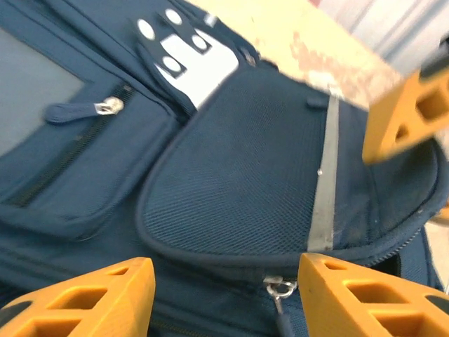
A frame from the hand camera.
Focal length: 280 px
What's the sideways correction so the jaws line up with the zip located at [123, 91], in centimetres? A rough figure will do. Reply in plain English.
In the left-right direction, the zip located at [123, 91] is displaced from the claw by 7 cm to the left.
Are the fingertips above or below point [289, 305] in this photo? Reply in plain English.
In the photo, the fingertips are above point [289, 305].
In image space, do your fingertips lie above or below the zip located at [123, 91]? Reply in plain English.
The fingertips appear below the zip located at [123, 91] in the picture.
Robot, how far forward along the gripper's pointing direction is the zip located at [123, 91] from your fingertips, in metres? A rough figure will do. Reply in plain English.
The fingertips would draw level with the zip located at [123, 91] after a forward move of 0.13 m.
